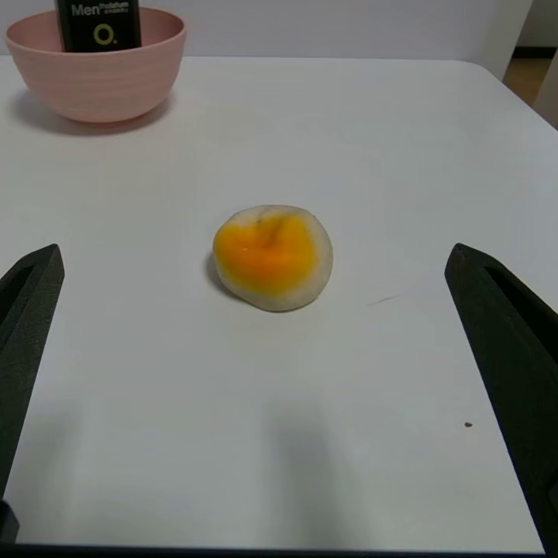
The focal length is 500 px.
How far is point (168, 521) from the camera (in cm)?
18.7
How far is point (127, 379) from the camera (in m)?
0.236
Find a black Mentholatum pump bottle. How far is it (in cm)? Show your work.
Location: (100, 24)
Endpoints: (60, 26), (139, 26)
Size in the image = 139 - 60 = 79 px
True size ≈ 6.2 cm
Depth = focal length * true size / size in the image = 500 * 6.2 / 79 = 39.2 cm
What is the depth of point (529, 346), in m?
0.085
